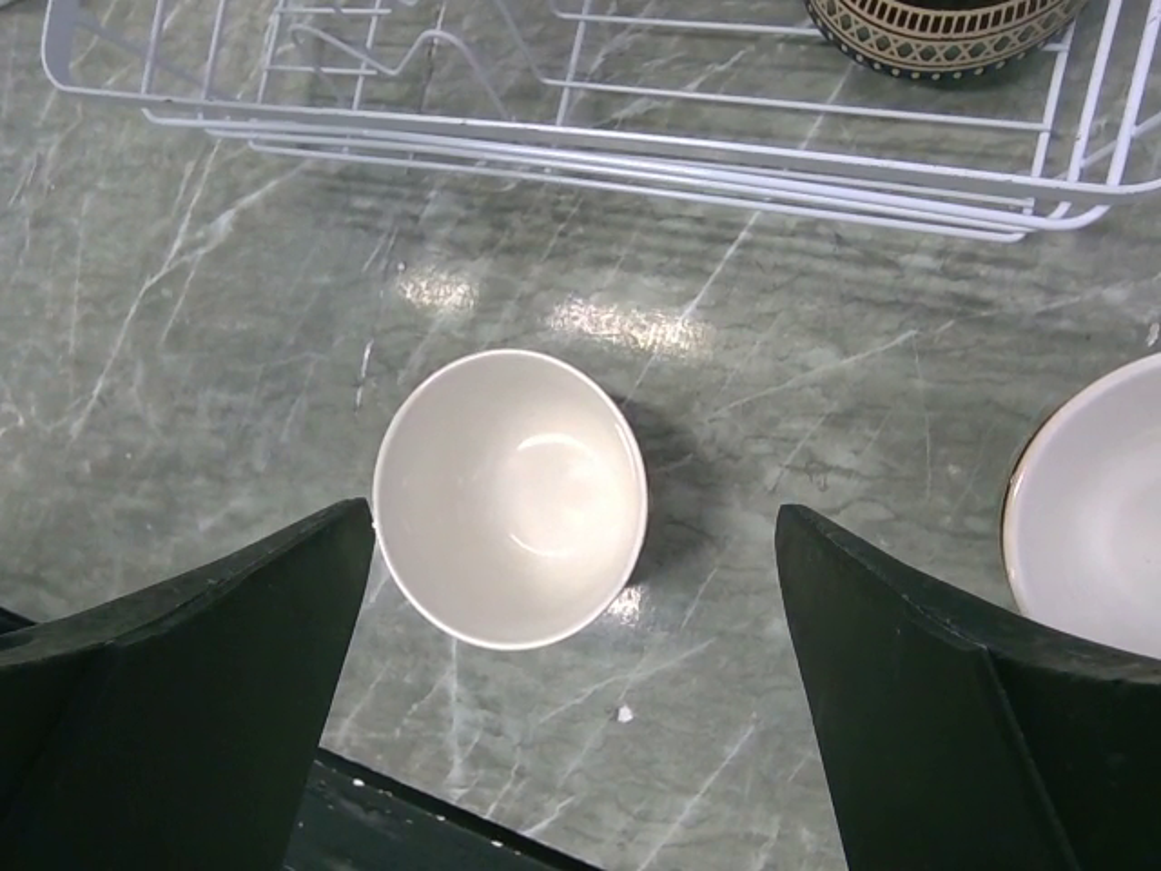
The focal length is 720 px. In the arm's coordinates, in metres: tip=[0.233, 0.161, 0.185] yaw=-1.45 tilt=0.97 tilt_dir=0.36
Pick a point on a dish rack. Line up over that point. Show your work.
Dish rack: pixel (715, 104)
Spot straight below the gripper: (715, 494)
Offset right in the image ~ 0.002 m
Offset up in the image ~ 0.175 m
Image right, in the arm's axes = (cos(yaw), sin(yaw)) = (cos(-1.45), sin(-1.45)) = (0.121, -0.993)
Image up, in the arm's axes = (-sin(yaw), cos(yaw)) = (0.993, 0.121)
Move = offset right * image right + offset up * image up = 0.002 * (0.121, -0.993) + 0.175 * (0.993, 0.121) = (0.174, 0.019) m
Goal = tip + move = (0.233, 0.161) + (0.174, 0.019) = (0.407, 0.180) m
Length of the move = sqrt(0.174**2 + 0.019**2) = 0.175 m
Already lined up (within 0.02 m)? 0.175 >= 0.02, so no
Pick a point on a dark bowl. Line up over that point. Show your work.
Dark bowl: pixel (933, 40)
Spot straight below the gripper: (715, 494)
Offset right in the image ~ 0.086 m
Offset up in the image ~ 0.163 m
Image right, in the arm's axes = (cos(yaw), sin(yaw)) = (cos(-1.45), sin(-1.45)) = (0.121, -0.993)
Image up, in the arm's axes = (-sin(yaw), cos(yaw)) = (0.993, 0.121)
Move = offset right * image right + offset up * image up = 0.086 * (0.121, -0.993) + 0.163 * (0.993, 0.121) = (0.172, -0.066) m
Goal = tip + move = (0.233, 0.161) + (0.172, -0.066) = (0.405, 0.095) m
Length of the move = sqrt(0.172**2 + (-0.066)**2) = 0.184 m
Already lined up (within 0.02 m)? 0.184 >= 0.02, so no
